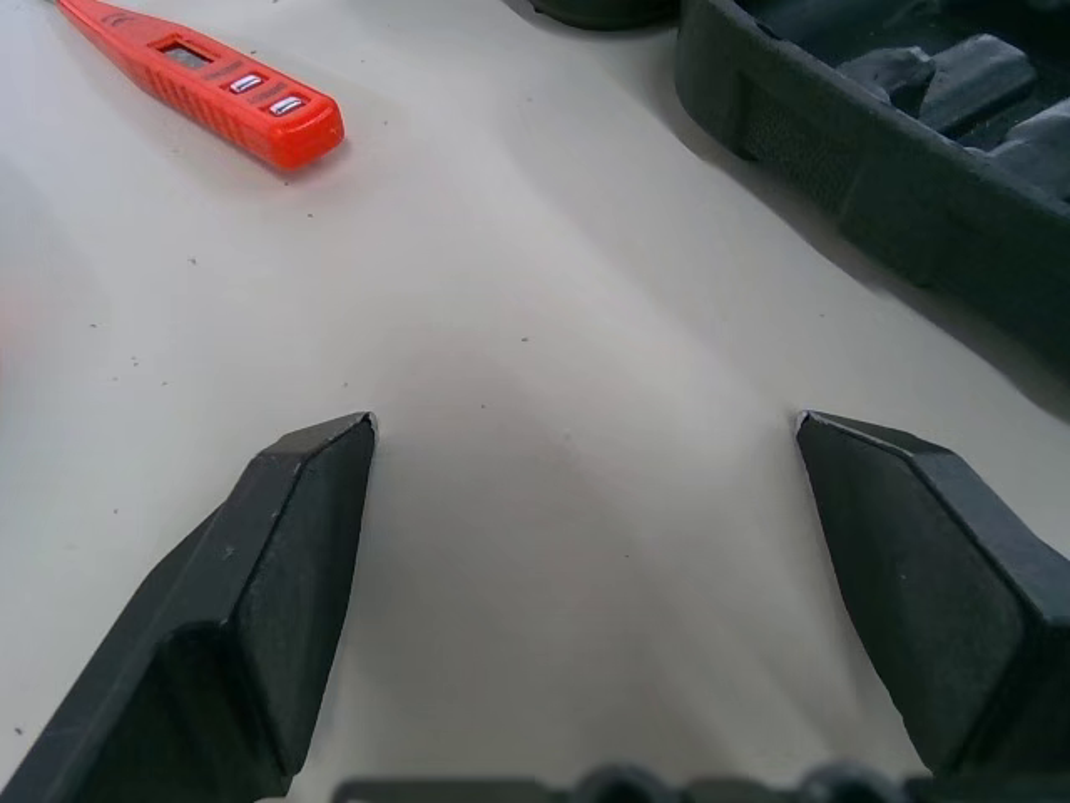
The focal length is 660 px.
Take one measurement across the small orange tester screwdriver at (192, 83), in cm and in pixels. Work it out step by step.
Actual size ~ 1.7 cm
Opposite edges: (180, 109), (214, 40)
Size in pixels = sqrt((214 - 180)**2 + (109 - 40)**2) = 77 px
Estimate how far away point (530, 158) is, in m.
0.14
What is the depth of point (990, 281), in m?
0.10
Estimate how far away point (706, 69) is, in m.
0.12
